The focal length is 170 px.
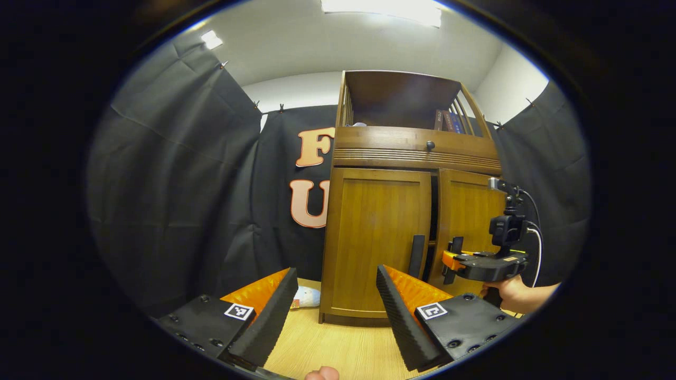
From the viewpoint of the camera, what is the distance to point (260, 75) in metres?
1.889

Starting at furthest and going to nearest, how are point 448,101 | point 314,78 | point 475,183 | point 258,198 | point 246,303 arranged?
1. point 314,78
2. point 258,198
3. point 448,101
4. point 475,183
5. point 246,303

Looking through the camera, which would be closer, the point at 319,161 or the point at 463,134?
the point at 463,134

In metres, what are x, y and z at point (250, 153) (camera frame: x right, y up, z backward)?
(-0.575, 0.299, -0.996)

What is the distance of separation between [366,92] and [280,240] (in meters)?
1.152

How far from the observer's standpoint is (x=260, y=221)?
3.250ft

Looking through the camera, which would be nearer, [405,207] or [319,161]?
[405,207]

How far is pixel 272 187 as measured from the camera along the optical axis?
1069 mm

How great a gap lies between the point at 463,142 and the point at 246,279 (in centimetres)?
130.4

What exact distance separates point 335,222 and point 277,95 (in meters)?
2.284

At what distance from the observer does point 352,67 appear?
70.08 inches

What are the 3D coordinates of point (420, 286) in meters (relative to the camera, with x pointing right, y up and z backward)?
(0.064, -0.080, -0.098)

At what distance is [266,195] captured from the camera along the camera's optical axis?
1.046 m

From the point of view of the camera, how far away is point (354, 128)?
0.505 metres

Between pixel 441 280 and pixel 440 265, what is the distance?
0.057 metres

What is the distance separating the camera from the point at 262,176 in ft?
3.443

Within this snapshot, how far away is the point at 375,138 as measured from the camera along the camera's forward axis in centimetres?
48.0

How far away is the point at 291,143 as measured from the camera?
3.587 ft

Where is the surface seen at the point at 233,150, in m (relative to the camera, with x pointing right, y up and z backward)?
(-0.594, 0.280, -0.821)

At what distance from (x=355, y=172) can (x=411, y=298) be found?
16.00 inches

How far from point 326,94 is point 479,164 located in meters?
1.942

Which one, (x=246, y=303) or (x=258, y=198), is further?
(x=258, y=198)

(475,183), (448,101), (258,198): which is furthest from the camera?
(258,198)
